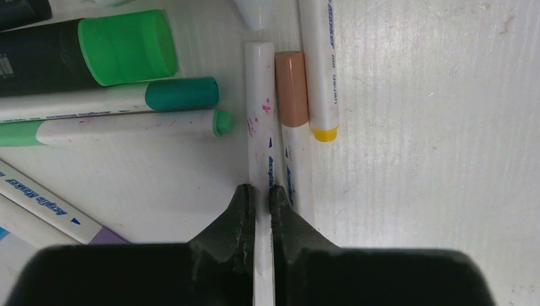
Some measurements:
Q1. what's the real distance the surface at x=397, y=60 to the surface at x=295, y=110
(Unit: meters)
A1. 0.05 m

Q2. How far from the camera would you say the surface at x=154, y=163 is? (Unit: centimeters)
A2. 15 cm

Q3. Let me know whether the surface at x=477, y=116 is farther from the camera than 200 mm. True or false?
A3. false

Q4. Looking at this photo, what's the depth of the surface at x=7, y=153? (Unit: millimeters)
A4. 152 mm

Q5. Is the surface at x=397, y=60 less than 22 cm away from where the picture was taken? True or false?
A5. true

